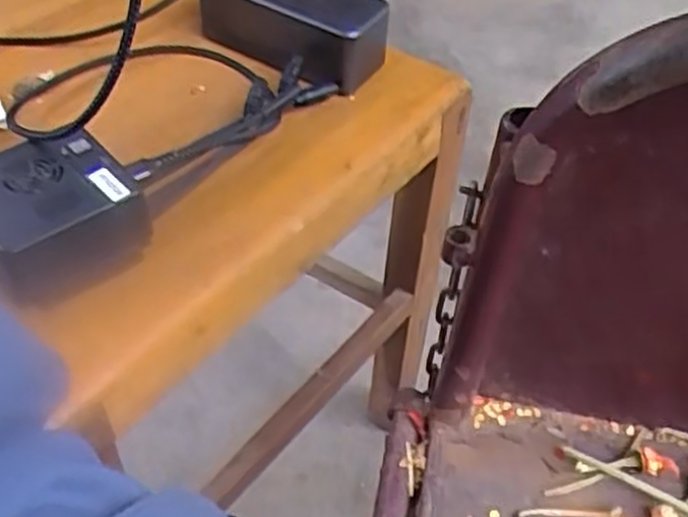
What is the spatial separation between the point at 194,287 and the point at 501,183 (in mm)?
210

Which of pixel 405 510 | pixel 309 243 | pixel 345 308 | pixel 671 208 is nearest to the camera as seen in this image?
pixel 671 208

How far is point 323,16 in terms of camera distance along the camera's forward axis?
0.52 meters

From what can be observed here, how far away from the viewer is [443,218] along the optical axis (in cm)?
64.2

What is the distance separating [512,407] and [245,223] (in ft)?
0.60

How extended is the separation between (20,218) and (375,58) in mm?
274

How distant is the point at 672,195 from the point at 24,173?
0.31 meters

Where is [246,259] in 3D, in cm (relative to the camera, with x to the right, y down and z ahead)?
(-5.5, 0.0, 44.4)

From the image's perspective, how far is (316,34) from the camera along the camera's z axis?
0.53 meters

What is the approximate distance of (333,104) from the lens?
545mm

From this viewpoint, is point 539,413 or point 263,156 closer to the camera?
point 539,413

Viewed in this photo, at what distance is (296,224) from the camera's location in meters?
0.47

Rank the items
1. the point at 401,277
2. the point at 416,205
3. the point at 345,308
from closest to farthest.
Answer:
the point at 416,205 < the point at 401,277 < the point at 345,308

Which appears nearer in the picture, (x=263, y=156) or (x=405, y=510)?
(x=405, y=510)

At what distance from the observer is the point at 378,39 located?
0.56 m

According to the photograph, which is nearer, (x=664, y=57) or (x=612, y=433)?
(x=664, y=57)

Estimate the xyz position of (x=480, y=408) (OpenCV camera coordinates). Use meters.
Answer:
(0.067, 0.074, 0.389)

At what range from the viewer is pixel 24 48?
1.839 feet

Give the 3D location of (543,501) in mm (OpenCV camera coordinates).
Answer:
(90, 110, 356)

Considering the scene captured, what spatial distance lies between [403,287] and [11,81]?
0.35m

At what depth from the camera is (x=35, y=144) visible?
42.9 cm

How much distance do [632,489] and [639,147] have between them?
17.5 centimetres

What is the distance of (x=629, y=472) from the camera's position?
366mm
